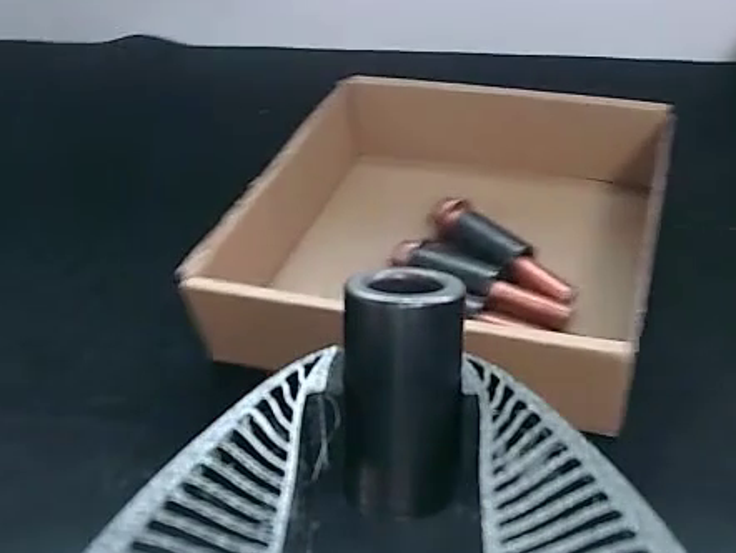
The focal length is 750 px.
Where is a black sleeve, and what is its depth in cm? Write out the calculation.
Location: (405, 390)
Endpoints: (398, 515), (405, 269)
Apparent size = √((405 − 398)² + (515 − 269)²) = 246 px
Physical size ≈ 3.9 cm
Depth = focal length × physical size ÷ apparent size = 750 × 3.9 ÷ 246 = 11.9 cm
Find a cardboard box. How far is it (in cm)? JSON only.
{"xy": [235, 259], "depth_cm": 31.5}
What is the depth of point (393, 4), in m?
0.504
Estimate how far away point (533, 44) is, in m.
0.502
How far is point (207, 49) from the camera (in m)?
0.544
